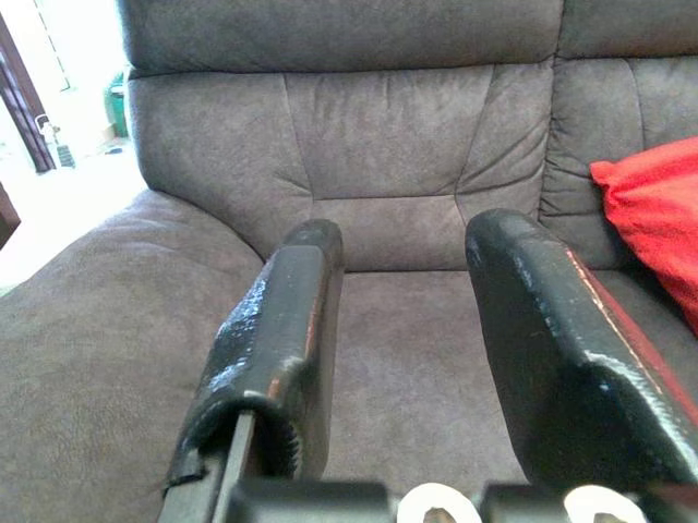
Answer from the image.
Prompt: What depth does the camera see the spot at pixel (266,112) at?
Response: ~68.1 cm

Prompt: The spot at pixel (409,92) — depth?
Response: ~67.8 cm

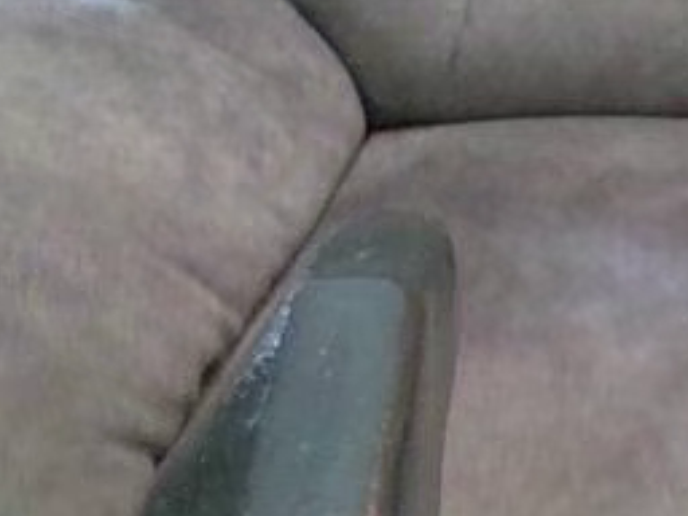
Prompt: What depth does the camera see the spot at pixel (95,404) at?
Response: ~42.5 cm

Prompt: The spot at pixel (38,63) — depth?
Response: ~55.3 cm

